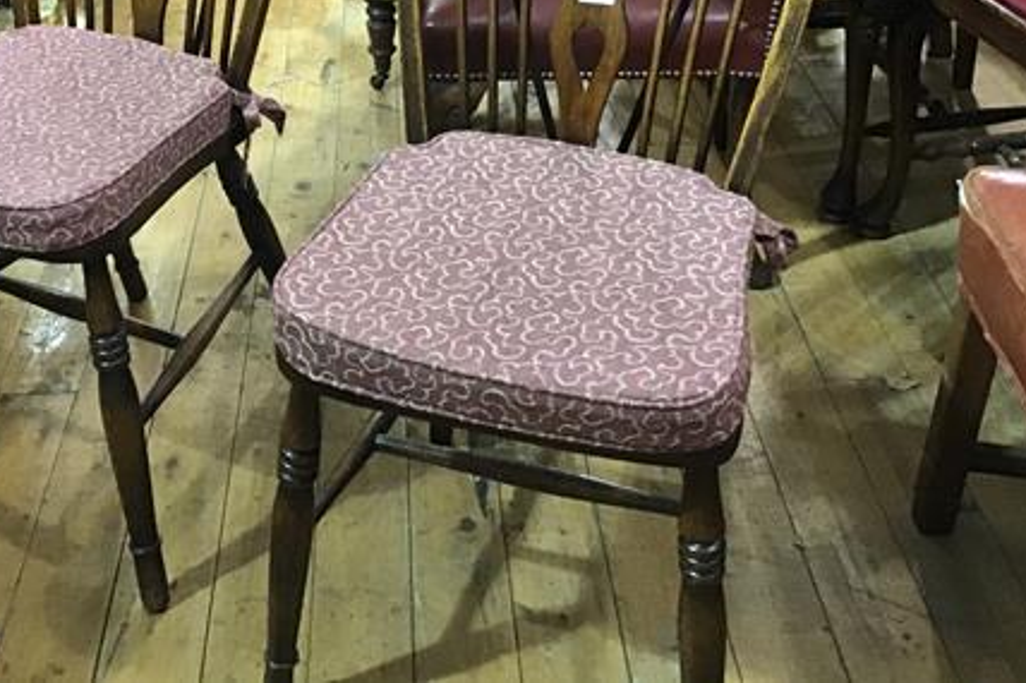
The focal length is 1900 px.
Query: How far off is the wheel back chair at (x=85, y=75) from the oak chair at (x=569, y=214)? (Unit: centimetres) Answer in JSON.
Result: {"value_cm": 53.7}
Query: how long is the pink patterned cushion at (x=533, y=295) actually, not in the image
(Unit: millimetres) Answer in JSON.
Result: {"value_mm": 388}
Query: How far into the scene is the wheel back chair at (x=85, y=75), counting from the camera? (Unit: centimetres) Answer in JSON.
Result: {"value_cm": 192.3}
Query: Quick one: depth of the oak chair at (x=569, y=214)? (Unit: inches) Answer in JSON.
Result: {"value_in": 66.6}
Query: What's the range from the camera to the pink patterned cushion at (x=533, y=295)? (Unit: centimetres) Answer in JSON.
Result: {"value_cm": 159.5}
